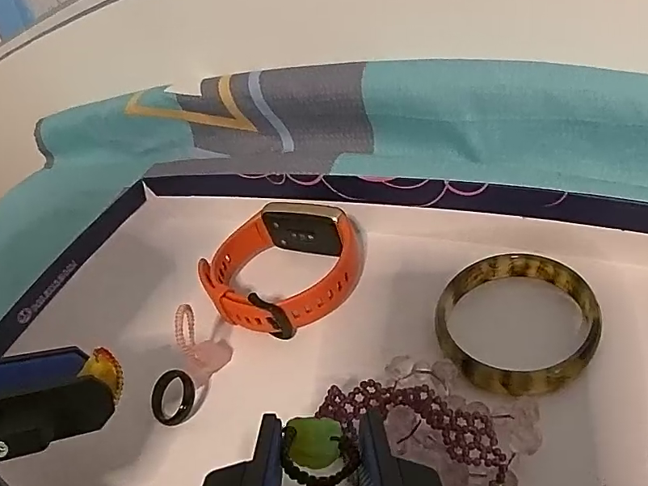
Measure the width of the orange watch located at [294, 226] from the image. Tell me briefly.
The real-world width of the orange watch located at [294, 226] is close to 6.8 centimetres.
